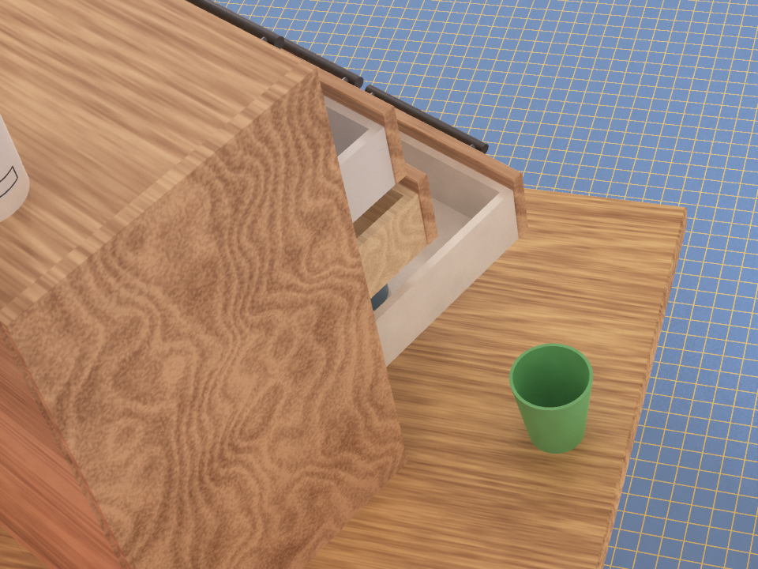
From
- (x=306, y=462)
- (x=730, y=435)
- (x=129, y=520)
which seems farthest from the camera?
(x=730, y=435)

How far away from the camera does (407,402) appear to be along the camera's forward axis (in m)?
1.439

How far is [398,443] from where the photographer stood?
1368 mm

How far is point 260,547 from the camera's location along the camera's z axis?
1.273 m

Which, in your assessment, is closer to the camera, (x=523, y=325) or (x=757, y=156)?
(x=523, y=325)

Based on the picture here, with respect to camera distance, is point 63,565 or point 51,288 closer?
point 51,288

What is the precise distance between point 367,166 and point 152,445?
26.4cm

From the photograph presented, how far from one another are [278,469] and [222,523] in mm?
63

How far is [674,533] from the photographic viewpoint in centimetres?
213.5

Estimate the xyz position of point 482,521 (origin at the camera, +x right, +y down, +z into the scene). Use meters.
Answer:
(0.088, 0.203, 1.345)

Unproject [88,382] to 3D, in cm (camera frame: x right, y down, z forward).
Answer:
(-18.8, 6.4, 101.7)

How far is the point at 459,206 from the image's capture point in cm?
143.1

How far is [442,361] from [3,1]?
53.8 centimetres

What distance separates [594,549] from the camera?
1.311 metres

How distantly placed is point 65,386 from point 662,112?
1.831 metres

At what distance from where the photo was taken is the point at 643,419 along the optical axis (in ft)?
7.426

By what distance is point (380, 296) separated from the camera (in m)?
1.372
